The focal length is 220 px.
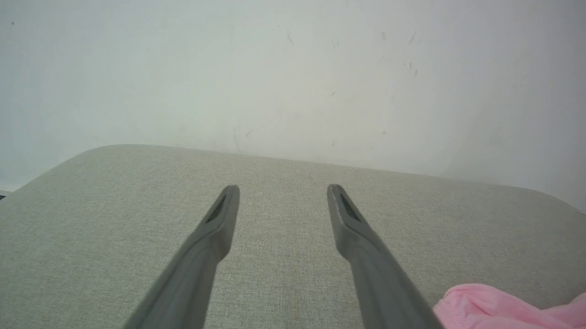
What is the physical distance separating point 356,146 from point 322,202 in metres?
0.332

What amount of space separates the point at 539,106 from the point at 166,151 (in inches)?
36.00

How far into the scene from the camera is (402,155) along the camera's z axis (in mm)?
634

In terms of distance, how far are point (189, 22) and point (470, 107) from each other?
2.321ft

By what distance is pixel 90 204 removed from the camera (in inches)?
11.45

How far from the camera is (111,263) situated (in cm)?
21.8

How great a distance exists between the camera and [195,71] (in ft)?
1.776

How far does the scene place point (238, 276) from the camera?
22.2cm

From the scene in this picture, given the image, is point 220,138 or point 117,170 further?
point 220,138

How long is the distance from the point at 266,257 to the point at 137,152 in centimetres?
36.5

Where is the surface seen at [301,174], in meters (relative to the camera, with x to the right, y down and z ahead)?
(0.014, 0.000, 0.418)

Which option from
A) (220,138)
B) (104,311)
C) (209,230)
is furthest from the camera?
(220,138)

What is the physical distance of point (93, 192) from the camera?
1.031 ft

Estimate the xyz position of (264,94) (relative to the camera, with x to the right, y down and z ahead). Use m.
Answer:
(-0.071, -0.201, 0.564)

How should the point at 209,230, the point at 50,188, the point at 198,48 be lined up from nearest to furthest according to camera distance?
the point at 209,230 < the point at 50,188 < the point at 198,48

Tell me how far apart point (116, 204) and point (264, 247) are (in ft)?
0.696

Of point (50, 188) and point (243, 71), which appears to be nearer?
point (50, 188)

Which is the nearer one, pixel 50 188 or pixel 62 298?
pixel 62 298

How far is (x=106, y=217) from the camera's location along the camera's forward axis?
270 mm

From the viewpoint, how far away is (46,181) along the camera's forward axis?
1.089 feet

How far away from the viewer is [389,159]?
64.1 cm

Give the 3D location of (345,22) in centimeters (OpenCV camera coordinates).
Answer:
(11.3, -33.1, 48.2)

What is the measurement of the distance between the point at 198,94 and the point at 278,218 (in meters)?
0.437
